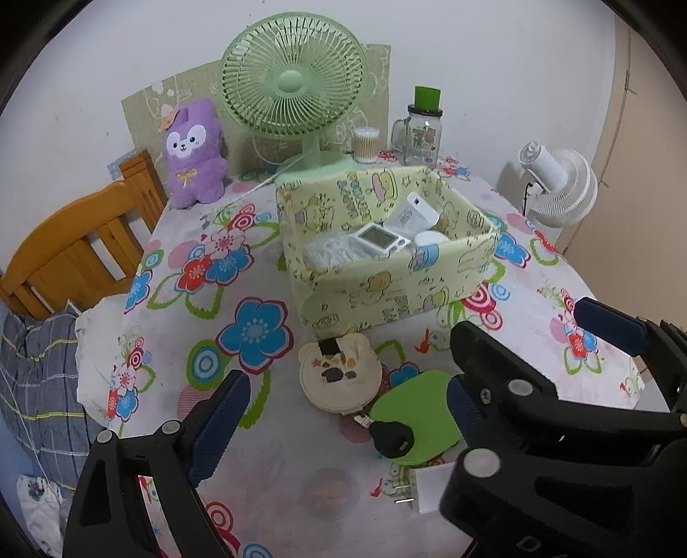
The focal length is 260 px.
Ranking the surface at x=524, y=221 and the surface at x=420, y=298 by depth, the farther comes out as the surface at x=524, y=221.
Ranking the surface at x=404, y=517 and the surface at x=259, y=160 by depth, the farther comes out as the surface at x=259, y=160.
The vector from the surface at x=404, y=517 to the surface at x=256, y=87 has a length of 50.6 centimeters.
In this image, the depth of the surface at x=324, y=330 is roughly 23.8 centimeters.
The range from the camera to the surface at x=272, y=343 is 26.3 centimeters.
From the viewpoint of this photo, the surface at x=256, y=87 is 25.6 centimeters away.
